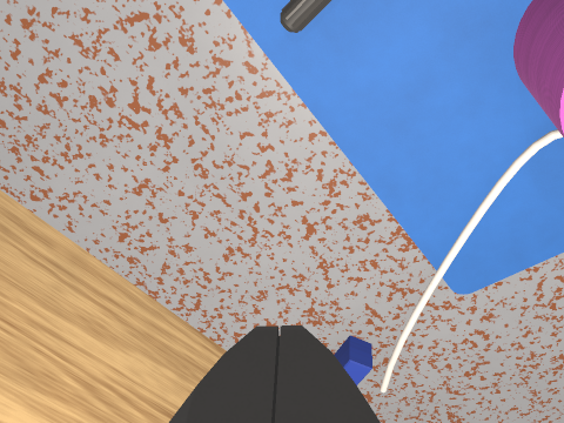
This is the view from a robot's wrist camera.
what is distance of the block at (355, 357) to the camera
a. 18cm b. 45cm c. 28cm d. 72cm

b

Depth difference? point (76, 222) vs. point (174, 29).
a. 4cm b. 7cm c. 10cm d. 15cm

c

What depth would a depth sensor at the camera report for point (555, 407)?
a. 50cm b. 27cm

a

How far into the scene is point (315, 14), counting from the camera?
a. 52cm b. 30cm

b

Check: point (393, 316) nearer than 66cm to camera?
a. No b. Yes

b

